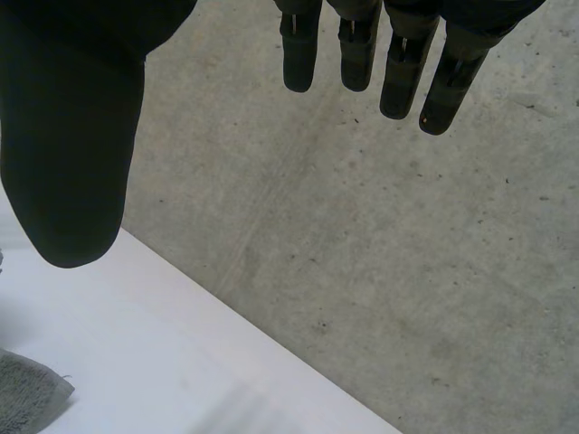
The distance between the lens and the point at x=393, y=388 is 61 cm.
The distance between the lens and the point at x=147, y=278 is 63 cm.
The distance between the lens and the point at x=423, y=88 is 61 cm.
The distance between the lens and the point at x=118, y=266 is 62 cm.
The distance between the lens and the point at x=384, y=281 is 62 cm.
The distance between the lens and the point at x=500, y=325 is 56 cm.
